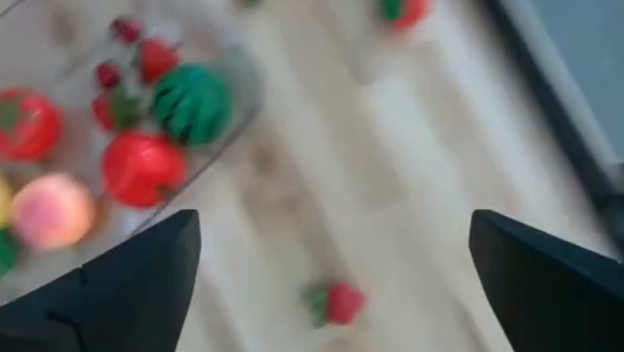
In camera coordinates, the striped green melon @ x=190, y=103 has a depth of 305 millimetres.
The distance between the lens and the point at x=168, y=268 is 86 millimetres.
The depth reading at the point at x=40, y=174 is 347 millimetres.
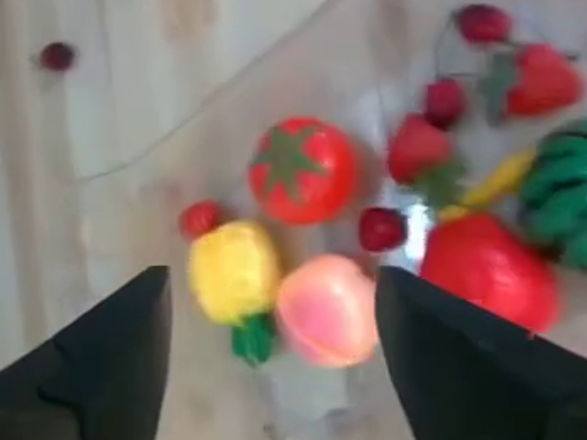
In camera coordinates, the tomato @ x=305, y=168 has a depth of 258 millimetres.
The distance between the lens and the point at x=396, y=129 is 294 millimetres.
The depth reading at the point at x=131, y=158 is 364 millimetres.
